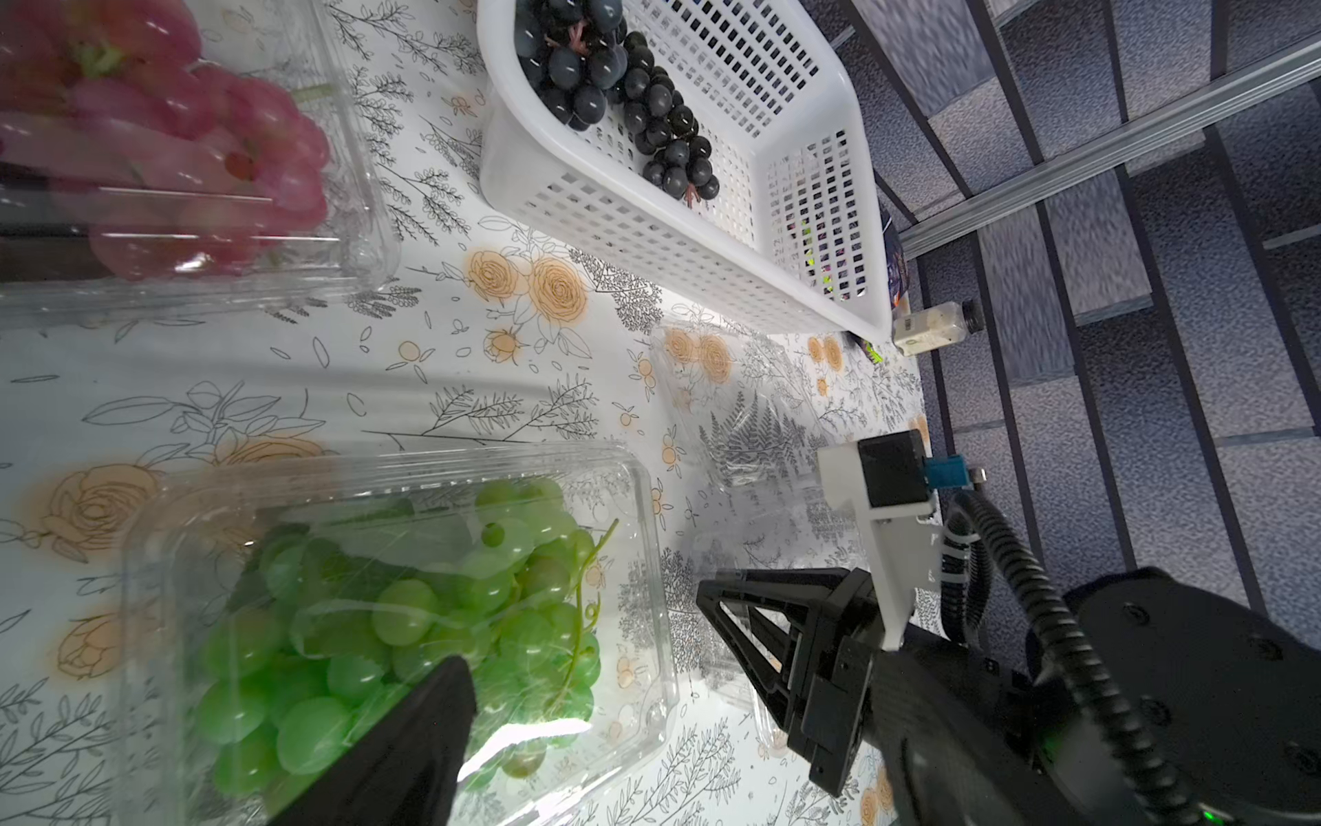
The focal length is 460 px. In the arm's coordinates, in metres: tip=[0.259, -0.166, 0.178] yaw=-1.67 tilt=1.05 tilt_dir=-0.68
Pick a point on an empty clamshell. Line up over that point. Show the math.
Empty clamshell: pixel (744, 415)
Spot straight below the gripper: (485, 639)
Offset right in the image ≈ 0.233 m
Offset up in the image ≈ 0.145 m
Image right, in the arm's axes = (cos(yaw), sin(yaw)) = (cos(-1.67), sin(-1.67)) = (-0.099, -0.995)
Image up, in the arm's axes = (-sin(yaw), cos(yaw)) = (0.995, -0.099)
Move = offset right × image right + offset up × image up = 0.233 × (-0.099, -0.995) + 0.145 × (0.995, -0.099) = (0.121, -0.246) m
Goal = tip + move = (0.259, -0.166) + (0.121, -0.246) = (0.380, -0.412) m
Length of the move = √(0.121² + (-0.246)²) = 0.274 m
Already lined up (within 0.02 m)? 0.274 ≥ 0.02, so no
